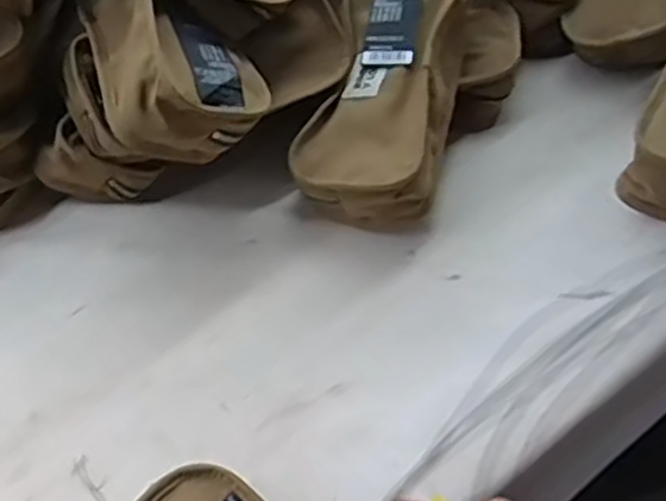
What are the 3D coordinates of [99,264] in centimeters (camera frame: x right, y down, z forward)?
(-15.8, 1.0, 52.4)

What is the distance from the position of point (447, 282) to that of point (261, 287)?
120 millimetres

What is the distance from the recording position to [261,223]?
0.55 m

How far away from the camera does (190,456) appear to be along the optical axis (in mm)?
453

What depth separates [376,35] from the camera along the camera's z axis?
0.56 meters

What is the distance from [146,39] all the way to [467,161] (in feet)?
0.84

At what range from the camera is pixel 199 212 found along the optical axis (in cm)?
56.7

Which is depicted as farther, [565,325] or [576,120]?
[576,120]

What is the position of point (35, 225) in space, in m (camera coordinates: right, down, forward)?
(-0.212, -0.017, 0.544)

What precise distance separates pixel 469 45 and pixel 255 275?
241 mm

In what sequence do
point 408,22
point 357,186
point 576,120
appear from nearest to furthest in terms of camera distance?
1. point 357,186
2. point 408,22
3. point 576,120

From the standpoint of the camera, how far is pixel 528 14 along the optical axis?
24.49 inches

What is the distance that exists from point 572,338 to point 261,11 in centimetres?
28.1

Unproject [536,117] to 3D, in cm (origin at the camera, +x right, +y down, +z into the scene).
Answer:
(14.8, -10.0, 61.6)

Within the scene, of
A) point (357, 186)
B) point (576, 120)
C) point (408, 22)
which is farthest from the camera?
point (576, 120)

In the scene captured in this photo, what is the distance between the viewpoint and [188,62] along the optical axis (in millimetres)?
448

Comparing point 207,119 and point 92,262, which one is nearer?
point 207,119

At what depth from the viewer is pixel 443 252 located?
54.2 cm

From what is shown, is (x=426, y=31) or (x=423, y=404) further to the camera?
(x=426, y=31)

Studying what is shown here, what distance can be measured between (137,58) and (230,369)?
0.19 metres

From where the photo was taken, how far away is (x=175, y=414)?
46.7 centimetres

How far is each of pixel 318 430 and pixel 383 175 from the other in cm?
15.9

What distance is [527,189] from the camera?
0.58 meters
